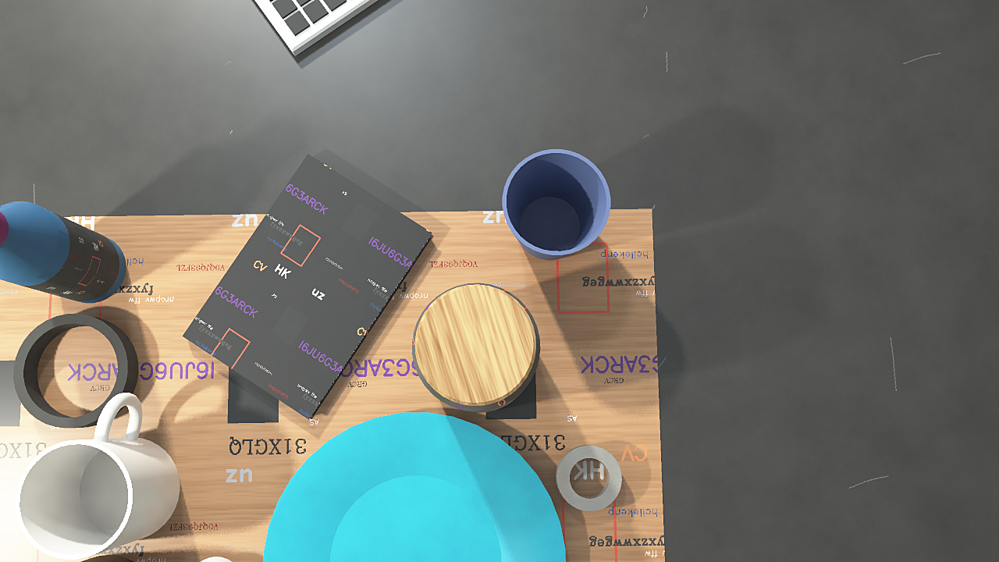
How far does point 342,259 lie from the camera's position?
0.813 metres

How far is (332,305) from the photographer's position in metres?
0.808

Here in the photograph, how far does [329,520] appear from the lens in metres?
0.791

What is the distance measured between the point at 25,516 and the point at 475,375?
342 mm

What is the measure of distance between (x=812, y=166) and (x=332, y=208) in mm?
411

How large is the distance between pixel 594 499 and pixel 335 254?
292 millimetres

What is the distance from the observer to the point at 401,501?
79.6 centimetres

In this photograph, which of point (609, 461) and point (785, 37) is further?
point (785, 37)

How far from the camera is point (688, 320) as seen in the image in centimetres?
82.1

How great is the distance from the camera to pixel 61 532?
736 mm

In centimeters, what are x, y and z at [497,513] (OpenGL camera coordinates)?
(-0.2, -18.8, -79.2)

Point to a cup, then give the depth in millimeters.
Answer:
[556,203], 830 millimeters

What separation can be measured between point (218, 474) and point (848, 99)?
2.038 ft

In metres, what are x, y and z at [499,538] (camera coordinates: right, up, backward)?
(0.000, -0.209, -0.791)

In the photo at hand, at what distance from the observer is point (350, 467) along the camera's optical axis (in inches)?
31.19

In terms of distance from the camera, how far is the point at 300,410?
2.611 feet

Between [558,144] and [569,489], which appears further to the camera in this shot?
[558,144]
